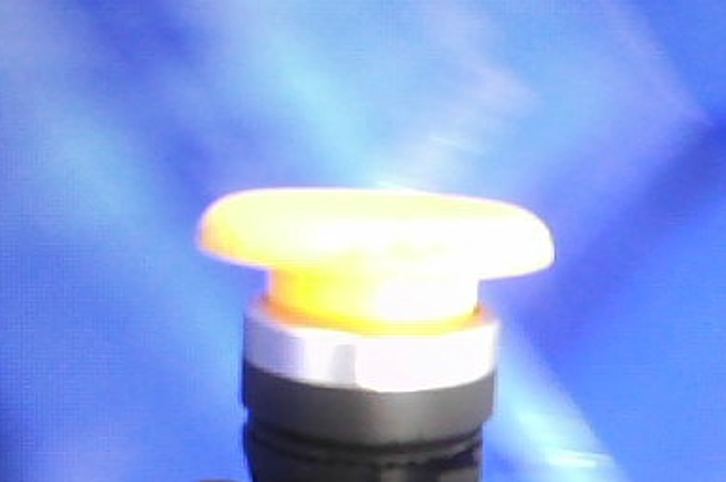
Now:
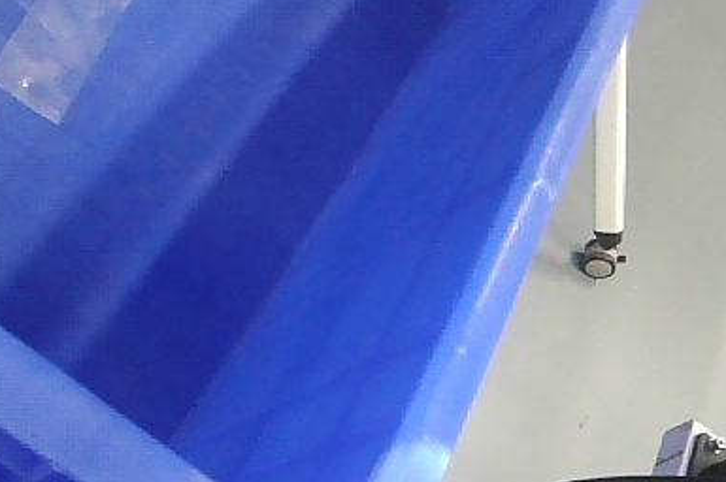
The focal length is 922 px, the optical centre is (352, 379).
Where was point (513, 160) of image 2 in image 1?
out of view
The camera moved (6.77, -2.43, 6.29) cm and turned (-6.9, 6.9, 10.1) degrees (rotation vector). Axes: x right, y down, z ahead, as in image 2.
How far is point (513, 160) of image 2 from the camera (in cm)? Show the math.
Match in image 1: out of view, so can't triangulate
Depth by eye ≈ 27.0 cm
